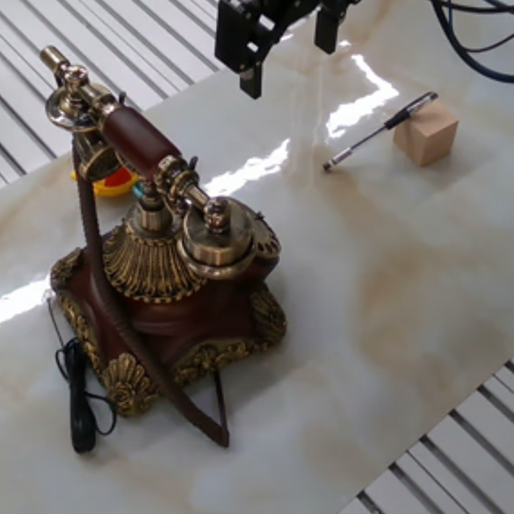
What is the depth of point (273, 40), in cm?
67.5
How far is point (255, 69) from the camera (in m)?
0.694
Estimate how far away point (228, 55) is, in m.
0.672
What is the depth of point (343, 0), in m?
0.725
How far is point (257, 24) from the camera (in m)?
0.676
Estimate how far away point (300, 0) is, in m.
0.661
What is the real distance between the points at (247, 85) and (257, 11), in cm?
6.1
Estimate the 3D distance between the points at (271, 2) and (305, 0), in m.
0.041
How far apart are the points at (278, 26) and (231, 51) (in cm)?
4.3
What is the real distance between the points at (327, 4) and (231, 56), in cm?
9.7
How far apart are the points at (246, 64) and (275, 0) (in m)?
0.058
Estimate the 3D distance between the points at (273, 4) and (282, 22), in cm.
1.8
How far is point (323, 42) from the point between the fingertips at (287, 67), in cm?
4.4
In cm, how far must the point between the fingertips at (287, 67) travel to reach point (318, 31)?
4.6
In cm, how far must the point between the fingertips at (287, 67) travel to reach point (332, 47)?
4.6
